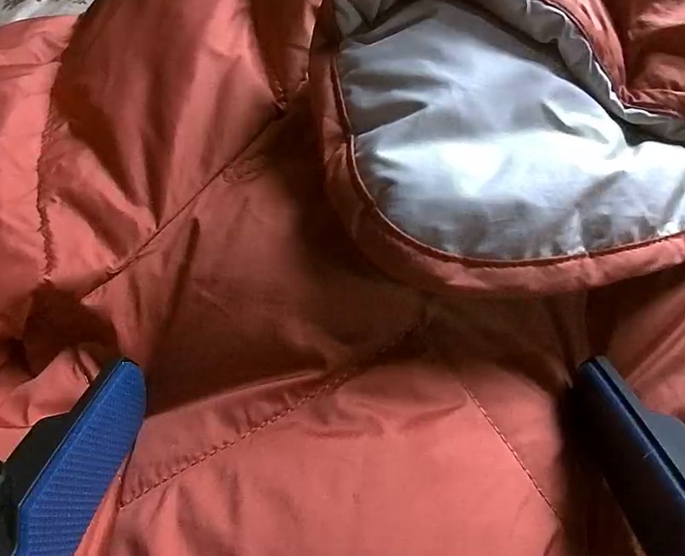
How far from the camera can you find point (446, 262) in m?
0.099

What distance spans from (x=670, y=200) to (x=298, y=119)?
95 millimetres

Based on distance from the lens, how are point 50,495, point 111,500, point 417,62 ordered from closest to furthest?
point 50,495 < point 111,500 < point 417,62

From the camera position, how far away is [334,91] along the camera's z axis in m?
0.117

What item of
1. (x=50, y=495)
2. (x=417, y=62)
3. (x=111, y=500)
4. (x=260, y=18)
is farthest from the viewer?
(x=260, y=18)

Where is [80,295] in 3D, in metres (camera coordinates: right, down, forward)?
(-0.056, 0.005, 0.103)

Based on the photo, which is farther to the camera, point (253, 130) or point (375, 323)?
point (253, 130)

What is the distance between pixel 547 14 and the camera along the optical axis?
11.3cm

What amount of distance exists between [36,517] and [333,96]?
4.13 inches

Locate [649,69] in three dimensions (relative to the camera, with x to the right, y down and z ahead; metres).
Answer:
(0.091, -0.059, 0.126)

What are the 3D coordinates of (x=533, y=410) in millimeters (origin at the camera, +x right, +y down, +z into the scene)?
(38, 27, 98)

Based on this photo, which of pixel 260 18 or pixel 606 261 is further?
pixel 260 18

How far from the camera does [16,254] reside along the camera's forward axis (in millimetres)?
101

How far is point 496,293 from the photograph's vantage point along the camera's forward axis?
9.8 centimetres

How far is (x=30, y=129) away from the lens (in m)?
0.123

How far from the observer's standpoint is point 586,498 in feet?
0.294

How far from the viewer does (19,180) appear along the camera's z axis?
11.1 centimetres

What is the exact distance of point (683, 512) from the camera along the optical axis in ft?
0.204

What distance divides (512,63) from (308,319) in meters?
0.076

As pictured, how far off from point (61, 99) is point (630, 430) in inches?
6.56

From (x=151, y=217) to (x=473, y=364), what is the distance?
3.01 inches
